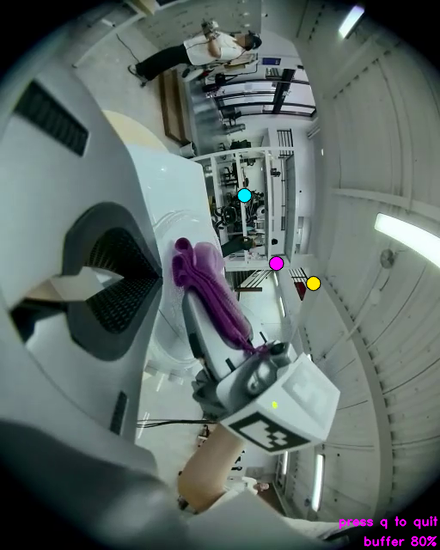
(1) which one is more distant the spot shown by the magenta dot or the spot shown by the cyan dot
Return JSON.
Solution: {"estimate": "spot shown by the magenta dot"}
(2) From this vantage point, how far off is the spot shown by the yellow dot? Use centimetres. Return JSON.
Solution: {"estimate_cm": 290}
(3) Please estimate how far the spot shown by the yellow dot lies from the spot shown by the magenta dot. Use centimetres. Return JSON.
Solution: {"estimate_cm": 134}
